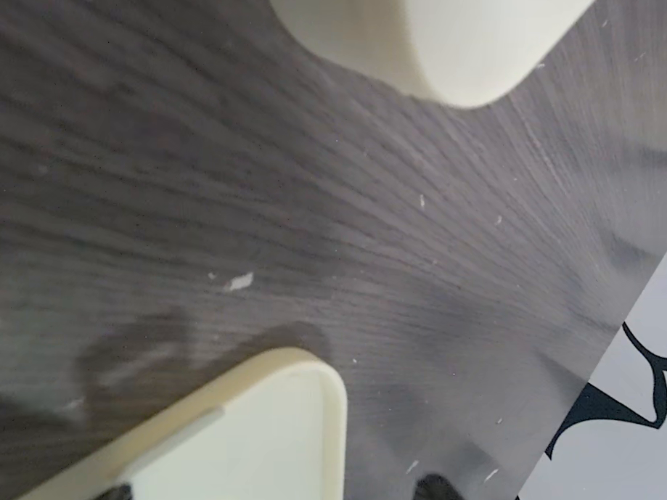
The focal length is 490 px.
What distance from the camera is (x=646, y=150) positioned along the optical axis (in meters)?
0.32

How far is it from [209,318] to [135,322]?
0.056ft

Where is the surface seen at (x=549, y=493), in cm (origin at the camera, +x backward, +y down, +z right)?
(-74.1, 31.5, 28.9)

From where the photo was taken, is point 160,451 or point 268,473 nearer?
point 160,451

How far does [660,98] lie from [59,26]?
313 mm

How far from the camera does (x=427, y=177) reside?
133 millimetres

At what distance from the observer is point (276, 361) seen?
113 mm

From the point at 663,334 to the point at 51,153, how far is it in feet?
2.67

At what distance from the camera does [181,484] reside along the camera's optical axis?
3.94 inches

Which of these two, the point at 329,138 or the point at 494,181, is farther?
the point at 494,181

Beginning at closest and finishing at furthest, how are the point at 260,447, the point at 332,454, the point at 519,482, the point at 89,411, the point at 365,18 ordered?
the point at 365,18
the point at 89,411
the point at 260,447
the point at 332,454
the point at 519,482

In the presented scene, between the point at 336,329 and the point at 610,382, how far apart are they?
2.356 feet

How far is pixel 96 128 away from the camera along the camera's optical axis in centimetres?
6.0

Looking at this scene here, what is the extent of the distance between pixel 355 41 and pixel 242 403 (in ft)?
0.24

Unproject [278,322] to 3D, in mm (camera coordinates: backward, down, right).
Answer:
(-112, 15, -13)

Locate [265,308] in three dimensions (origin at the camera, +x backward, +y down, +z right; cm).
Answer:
(-10.6, 1.2, -1.6)

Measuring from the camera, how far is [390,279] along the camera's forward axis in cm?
14.5

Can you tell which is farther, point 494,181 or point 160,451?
point 494,181

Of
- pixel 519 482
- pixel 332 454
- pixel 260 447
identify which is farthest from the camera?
pixel 519 482

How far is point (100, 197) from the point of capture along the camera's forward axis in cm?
6.5

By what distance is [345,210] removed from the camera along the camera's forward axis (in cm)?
11.2

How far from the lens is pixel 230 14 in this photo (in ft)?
0.23

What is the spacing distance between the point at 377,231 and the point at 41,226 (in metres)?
0.08
